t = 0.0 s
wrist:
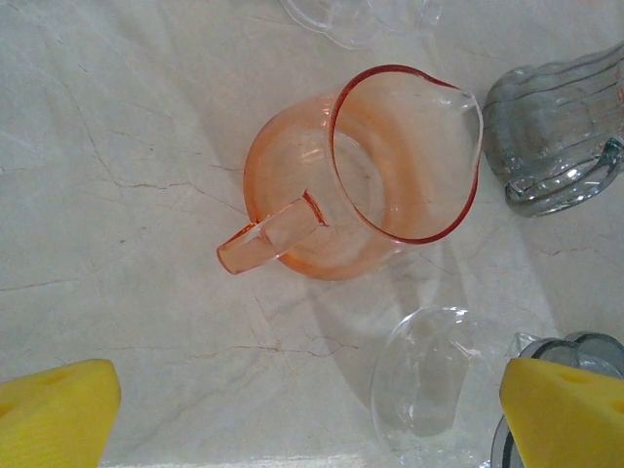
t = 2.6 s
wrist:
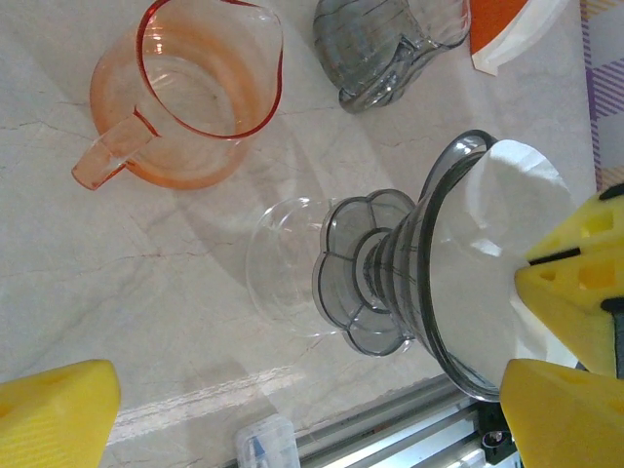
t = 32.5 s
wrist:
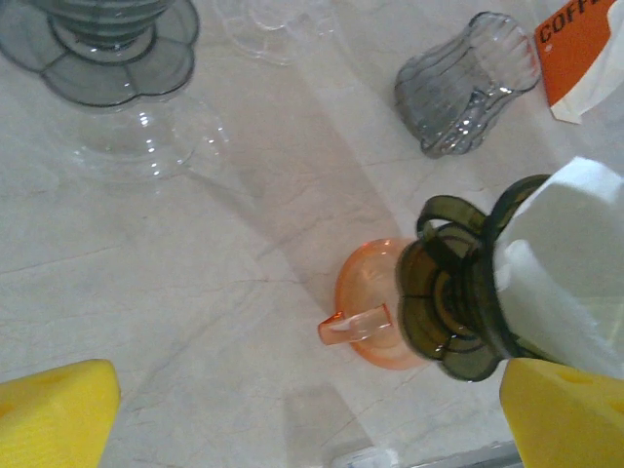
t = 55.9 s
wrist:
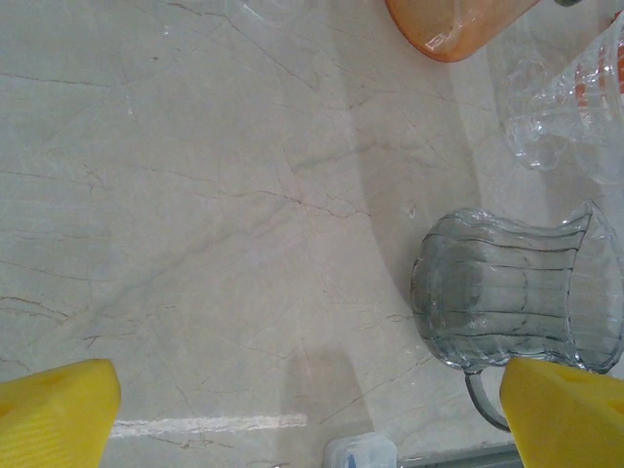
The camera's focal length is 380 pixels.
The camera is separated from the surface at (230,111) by 19 centimeters.
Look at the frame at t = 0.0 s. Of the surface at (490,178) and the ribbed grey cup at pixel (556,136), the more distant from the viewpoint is the surface at (490,178).
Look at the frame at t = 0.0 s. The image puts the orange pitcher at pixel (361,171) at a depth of 25 centimeters.
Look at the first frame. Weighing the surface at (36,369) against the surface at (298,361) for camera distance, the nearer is the surface at (36,369).
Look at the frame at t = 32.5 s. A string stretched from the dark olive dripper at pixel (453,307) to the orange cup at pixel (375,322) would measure 5 centimeters.
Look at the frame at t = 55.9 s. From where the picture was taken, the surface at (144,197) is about 17 centimeters away.
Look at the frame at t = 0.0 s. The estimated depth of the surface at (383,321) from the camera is 24 centimeters.
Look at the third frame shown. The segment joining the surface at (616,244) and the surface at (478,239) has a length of 8 centimeters.
